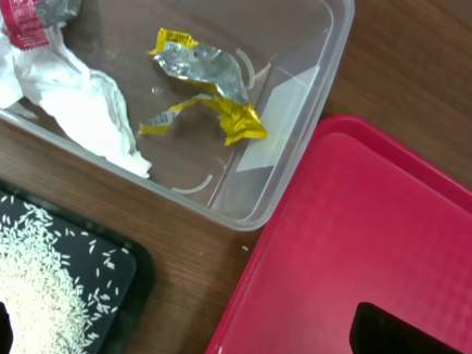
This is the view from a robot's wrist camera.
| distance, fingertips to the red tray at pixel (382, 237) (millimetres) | 318 |
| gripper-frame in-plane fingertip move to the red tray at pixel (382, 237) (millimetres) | right: 196, then down: 115 |
